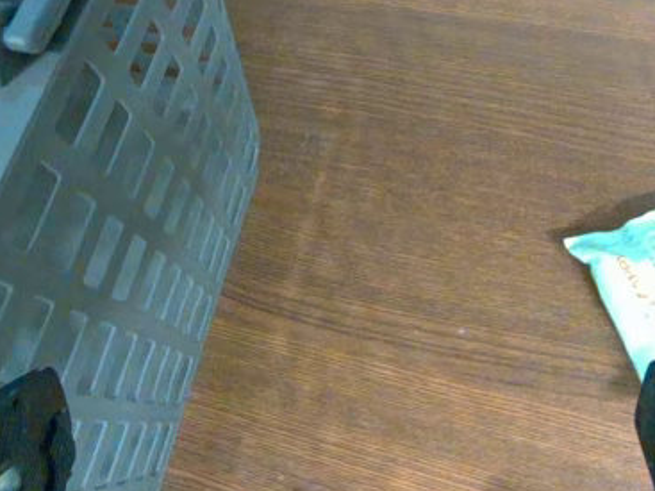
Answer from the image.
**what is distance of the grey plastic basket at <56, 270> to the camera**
Roughly 19.0 cm from the viewpoint.

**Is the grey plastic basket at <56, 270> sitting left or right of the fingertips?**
Left, no doubt.

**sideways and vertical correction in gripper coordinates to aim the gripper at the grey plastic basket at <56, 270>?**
It's 9.9 cm left and 3.4 cm down in the gripper's frame.

